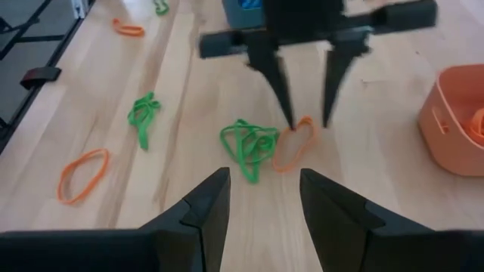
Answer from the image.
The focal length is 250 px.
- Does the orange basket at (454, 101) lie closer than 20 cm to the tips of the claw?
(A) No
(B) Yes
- A
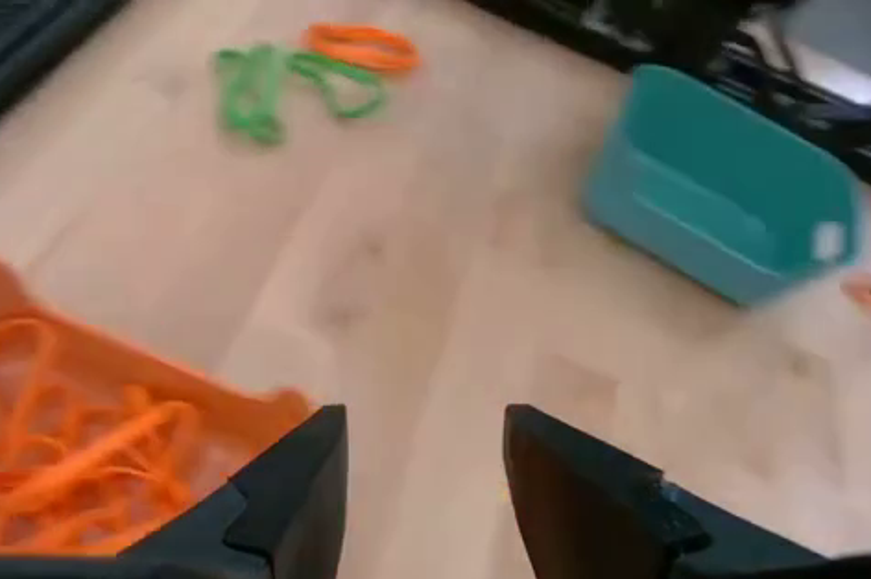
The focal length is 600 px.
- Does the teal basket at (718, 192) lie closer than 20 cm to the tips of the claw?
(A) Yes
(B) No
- B
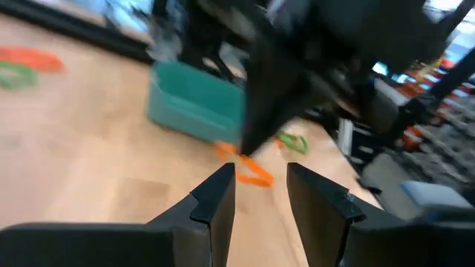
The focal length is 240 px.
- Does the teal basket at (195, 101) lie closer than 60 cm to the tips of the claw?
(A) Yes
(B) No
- A
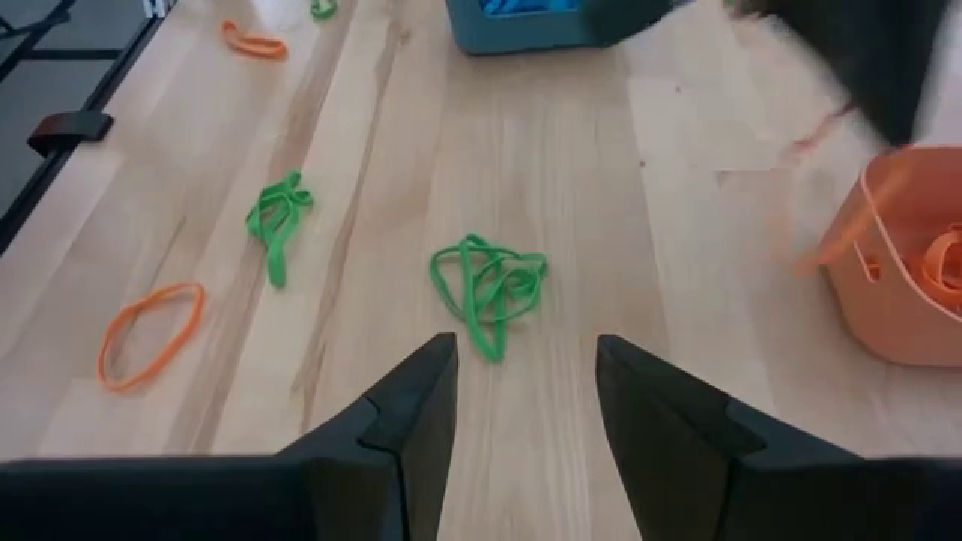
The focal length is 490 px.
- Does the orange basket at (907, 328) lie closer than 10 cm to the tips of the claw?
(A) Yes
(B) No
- B
